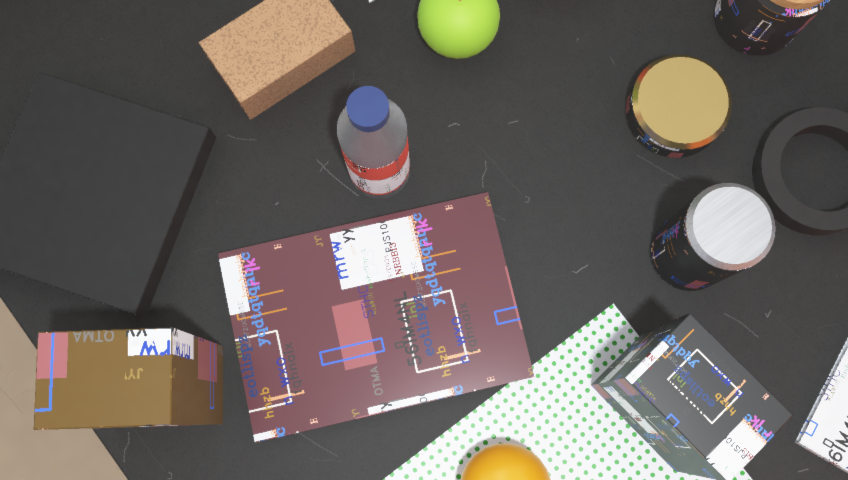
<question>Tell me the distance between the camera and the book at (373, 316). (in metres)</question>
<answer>0.794</answer>
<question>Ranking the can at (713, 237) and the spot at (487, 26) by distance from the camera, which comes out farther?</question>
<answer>spot at (487, 26)</answer>
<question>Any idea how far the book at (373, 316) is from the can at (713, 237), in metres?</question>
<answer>0.282</answer>
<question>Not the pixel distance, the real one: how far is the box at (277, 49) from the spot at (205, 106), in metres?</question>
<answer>0.091</answer>
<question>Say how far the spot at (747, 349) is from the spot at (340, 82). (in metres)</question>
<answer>0.421</answer>
